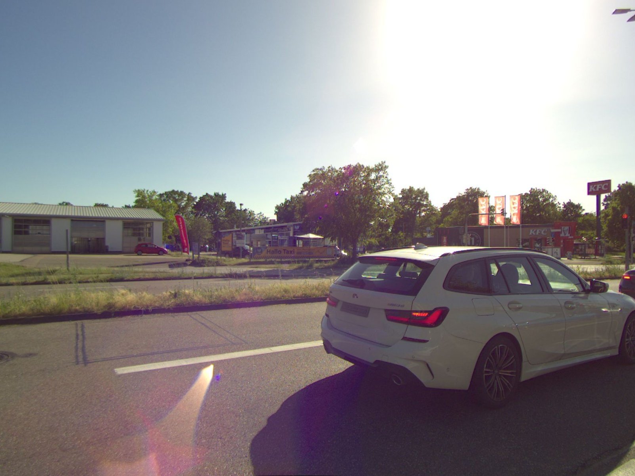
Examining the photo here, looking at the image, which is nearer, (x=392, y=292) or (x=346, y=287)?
(x=392, y=292)

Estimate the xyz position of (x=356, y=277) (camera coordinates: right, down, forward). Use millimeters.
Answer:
(387, 371, 3856)

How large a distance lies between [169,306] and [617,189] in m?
73.5

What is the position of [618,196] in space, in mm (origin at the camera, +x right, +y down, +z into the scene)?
(45094, -5960, 60694)

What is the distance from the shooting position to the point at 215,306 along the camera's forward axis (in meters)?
8.52

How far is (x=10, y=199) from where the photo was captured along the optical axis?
52.7 m

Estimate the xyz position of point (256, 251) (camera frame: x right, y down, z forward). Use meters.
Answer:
(-5.36, 1.13, 33.86)

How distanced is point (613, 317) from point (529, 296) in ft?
5.91

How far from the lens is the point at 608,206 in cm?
6204

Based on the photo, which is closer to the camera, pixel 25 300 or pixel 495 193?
pixel 25 300

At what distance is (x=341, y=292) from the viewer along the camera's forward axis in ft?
13.1

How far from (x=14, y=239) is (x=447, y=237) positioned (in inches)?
2779

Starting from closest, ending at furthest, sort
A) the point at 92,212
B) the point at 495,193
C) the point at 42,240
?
the point at 42,240 < the point at 92,212 < the point at 495,193

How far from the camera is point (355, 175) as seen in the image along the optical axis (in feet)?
110

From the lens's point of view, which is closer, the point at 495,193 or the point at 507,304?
the point at 507,304

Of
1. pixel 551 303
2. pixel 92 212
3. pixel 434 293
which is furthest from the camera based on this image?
pixel 92 212

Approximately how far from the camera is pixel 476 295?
12.1ft

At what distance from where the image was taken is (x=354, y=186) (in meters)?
36.1

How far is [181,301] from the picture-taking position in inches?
332

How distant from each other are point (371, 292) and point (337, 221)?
2832 cm

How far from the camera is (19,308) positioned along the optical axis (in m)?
6.86

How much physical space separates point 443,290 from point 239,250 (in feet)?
106

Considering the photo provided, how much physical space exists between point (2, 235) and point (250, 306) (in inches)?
1988
